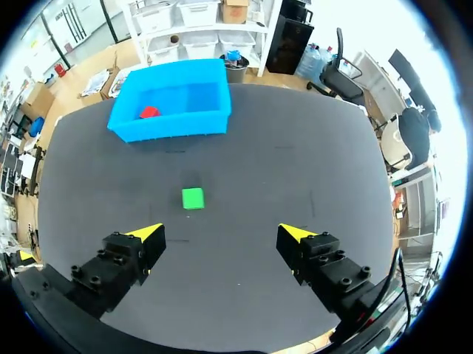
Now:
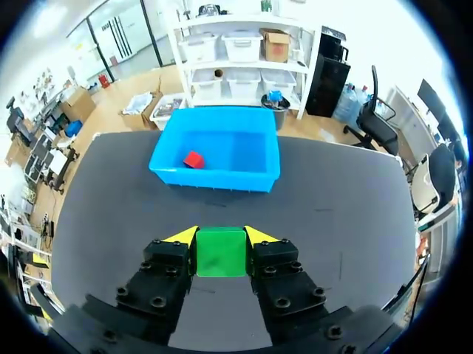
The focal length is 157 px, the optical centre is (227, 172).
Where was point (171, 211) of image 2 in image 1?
[134, 166]
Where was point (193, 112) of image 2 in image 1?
[147, 71]
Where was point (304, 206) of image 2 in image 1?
[263, 143]
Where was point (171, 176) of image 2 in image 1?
[129, 130]
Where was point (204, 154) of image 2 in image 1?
[159, 107]
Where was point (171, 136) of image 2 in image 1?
[127, 95]
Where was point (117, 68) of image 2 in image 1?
[72, 54]
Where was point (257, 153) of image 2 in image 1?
[211, 100]
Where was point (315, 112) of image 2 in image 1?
[277, 70]
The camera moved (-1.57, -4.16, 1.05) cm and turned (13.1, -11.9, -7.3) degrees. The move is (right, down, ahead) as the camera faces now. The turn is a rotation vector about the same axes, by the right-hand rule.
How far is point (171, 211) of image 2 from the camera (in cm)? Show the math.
In image 1: (134, 166)
Lens distortion: too large to triangulate
Depth by eye ≈ 28.3 cm
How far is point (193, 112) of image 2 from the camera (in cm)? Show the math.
In image 1: (147, 71)
Lens distortion: too large to triangulate
Depth by eye ≈ 33.3 cm
